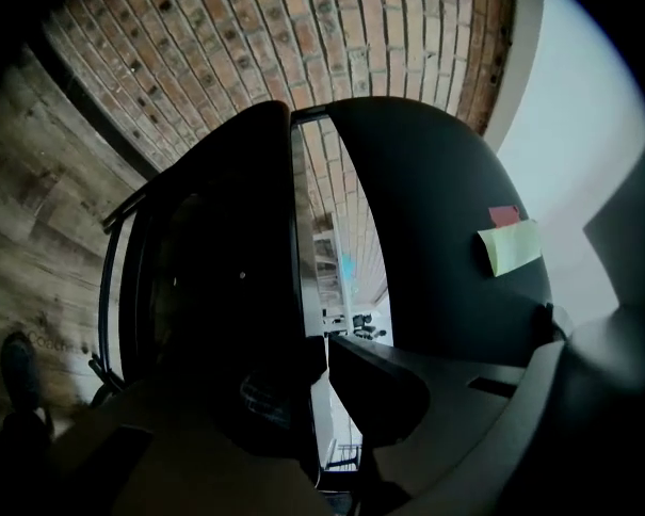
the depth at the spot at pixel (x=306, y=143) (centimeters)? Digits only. 47.9
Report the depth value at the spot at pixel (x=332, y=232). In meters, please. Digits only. 0.789
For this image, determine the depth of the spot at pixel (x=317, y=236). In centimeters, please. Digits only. 80.3
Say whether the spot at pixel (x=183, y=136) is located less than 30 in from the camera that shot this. yes
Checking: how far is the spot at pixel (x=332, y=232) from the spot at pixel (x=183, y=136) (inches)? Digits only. 28.5
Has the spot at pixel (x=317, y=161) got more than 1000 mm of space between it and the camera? no
